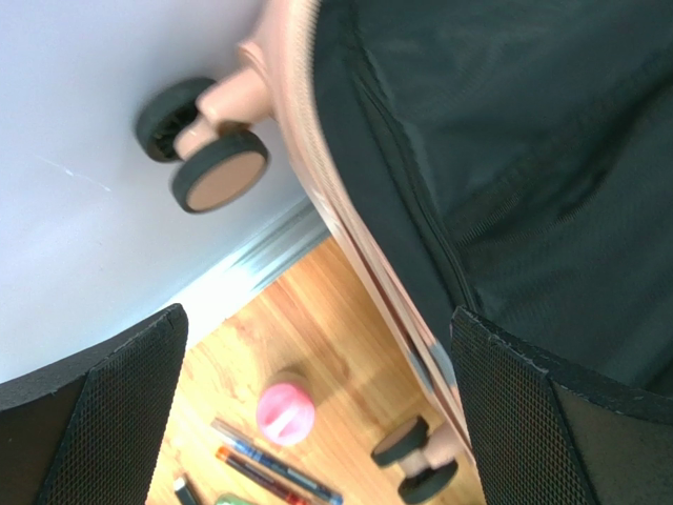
Prompt: Estimate depth: the caster wheel at pixel (207, 158). Give it in centimetres.
Response: around 20.9 cm

